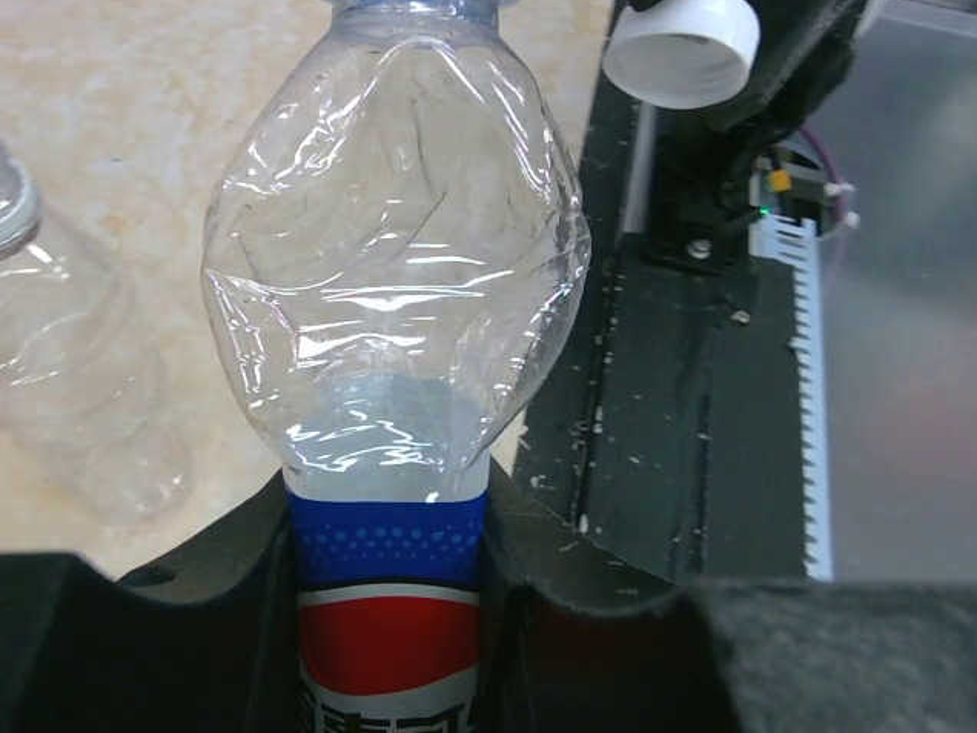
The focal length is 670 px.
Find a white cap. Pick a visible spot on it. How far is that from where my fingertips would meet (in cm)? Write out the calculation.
Where the fingertips would meet: pixel (391, 451), depth ≈ 14.9 cm
White cap: pixel (681, 48), depth ≈ 13.7 cm
Ahead = object depth − fingertip depth = 13.7 − 14.9 = -1.2 cm
Right of the fingertips ≈ 6.0 cm
Down from the fingertips ≈ -8.5 cm
Distance = √(ahead² + right² + down²) = √((-1.2)² + 6.0² + (-8.5)²) = 10.5 cm
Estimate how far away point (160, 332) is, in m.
0.383
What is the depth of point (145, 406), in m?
0.255
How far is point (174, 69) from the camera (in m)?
0.498
